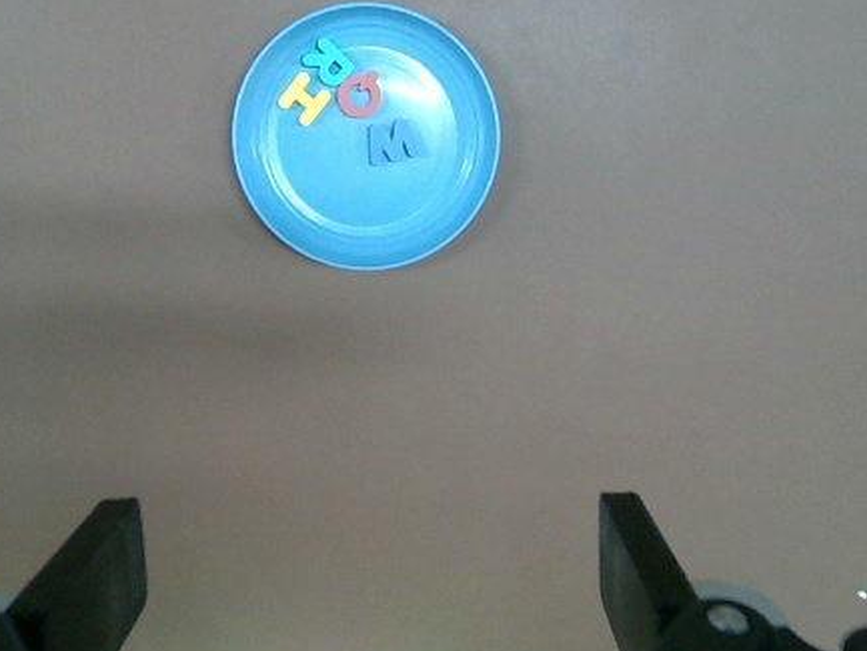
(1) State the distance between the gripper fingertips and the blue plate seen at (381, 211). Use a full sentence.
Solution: The gap between the jaw tips and the blue plate seen at (381, 211) is about 43.9cm.
